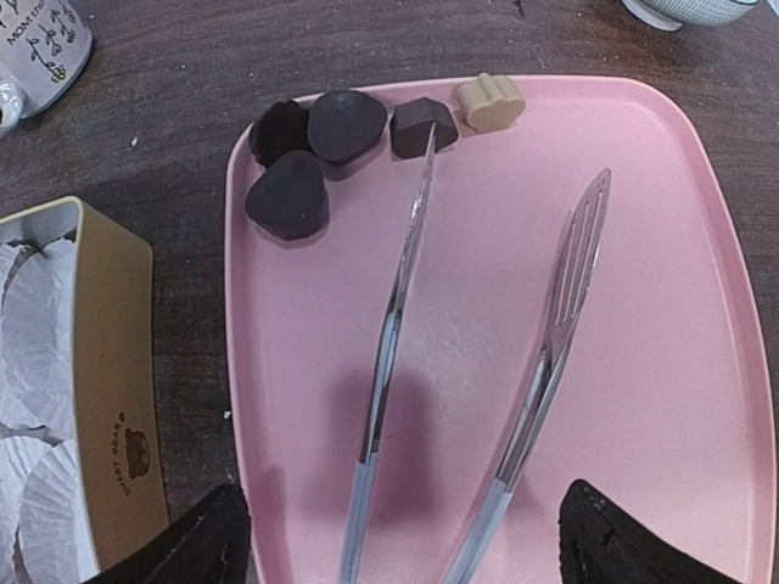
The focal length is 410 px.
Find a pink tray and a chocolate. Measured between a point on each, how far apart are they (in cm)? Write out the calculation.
Pink tray: at (661, 419), depth ≈ 13.8 cm
Chocolate: at (287, 200), depth ≈ 14.6 cm
Difference across the image ≈ 17.0 cm
Depth difference = 14.6 − 13.8 = 0.8 cm
Straight-line distance = √(difference across the image² + depth difference²) = √(17.0² + 0.8²) = 17.0 cm
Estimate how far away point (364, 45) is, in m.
0.189
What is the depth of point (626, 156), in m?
0.166
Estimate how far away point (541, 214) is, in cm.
16.0
